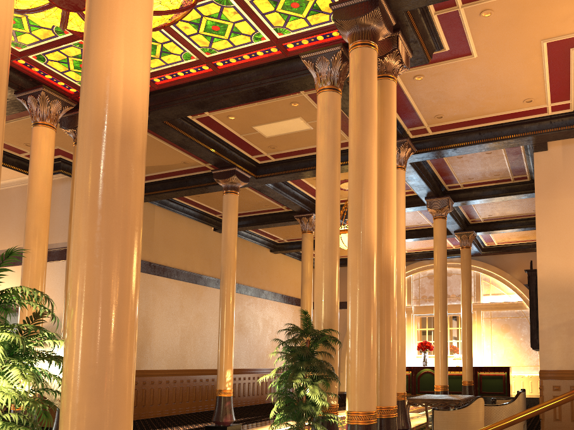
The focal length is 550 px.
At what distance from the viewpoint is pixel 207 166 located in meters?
13.7

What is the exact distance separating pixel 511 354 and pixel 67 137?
56.9 ft

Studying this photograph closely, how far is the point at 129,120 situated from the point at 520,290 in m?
20.8

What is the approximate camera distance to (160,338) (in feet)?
51.6

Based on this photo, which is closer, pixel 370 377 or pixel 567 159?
pixel 370 377

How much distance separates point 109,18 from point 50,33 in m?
6.24

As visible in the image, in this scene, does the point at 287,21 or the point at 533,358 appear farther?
the point at 533,358

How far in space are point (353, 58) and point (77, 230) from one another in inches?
198

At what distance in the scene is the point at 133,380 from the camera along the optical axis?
2.84 m

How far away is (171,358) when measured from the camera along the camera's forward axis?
52.5 ft

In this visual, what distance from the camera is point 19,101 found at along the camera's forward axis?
984 cm

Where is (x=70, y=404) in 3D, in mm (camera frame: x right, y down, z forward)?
(-1048, 925, 2672)

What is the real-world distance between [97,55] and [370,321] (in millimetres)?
4175

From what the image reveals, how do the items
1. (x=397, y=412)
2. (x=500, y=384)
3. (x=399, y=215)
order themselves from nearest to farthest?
(x=397, y=412) < (x=399, y=215) < (x=500, y=384)

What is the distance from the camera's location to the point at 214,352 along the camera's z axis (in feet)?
58.6

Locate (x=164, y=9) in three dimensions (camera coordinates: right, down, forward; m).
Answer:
(-1.53, -2.50, 7.49)

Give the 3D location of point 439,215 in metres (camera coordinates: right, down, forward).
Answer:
(4.07, 0.00, 14.58)

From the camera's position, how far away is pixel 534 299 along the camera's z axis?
10.8 m

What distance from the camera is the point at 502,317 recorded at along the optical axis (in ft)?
69.3

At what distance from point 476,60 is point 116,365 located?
7.90 m

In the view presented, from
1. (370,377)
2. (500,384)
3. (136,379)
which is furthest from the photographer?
(500,384)

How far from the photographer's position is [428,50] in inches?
328

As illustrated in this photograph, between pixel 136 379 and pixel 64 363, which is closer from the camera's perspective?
pixel 64 363
